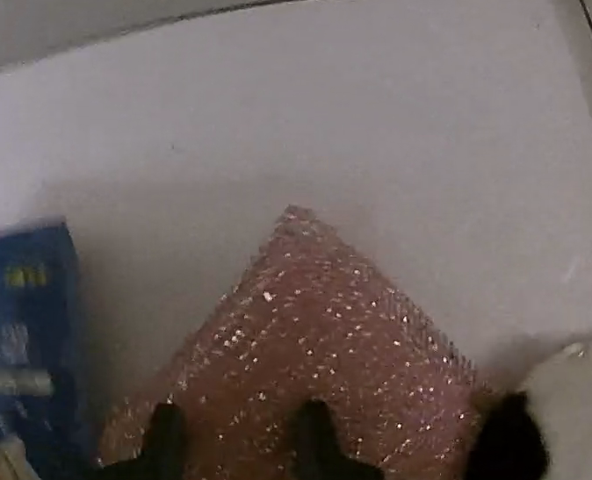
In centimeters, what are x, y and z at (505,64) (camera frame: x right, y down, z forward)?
(6.0, -5.1, 14.1)

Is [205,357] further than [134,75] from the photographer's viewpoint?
No

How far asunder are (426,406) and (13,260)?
0.379 feet

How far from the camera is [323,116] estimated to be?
141 mm

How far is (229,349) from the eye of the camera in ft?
0.392

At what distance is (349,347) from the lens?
118mm

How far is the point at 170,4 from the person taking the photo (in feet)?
0.450

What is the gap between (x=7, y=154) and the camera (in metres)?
0.145

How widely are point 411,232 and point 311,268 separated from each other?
0.100ft

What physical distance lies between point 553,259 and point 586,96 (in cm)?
5.0

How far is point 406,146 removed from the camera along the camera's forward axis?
13.9cm

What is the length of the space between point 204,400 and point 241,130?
0.070m

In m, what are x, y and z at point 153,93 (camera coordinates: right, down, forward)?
(-0.039, -0.042, 0.145)

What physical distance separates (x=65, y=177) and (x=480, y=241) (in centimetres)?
11.4

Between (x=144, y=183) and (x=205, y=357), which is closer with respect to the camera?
(x=205, y=357)

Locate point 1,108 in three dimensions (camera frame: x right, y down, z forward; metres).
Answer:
(-0.091, -0.043, 0.148)

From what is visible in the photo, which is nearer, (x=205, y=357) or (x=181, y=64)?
(x=205, y=357)

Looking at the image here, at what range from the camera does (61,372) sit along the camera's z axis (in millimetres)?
129

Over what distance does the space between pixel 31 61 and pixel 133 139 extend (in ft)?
0.155

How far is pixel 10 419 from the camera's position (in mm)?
129

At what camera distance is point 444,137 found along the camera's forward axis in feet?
0.455
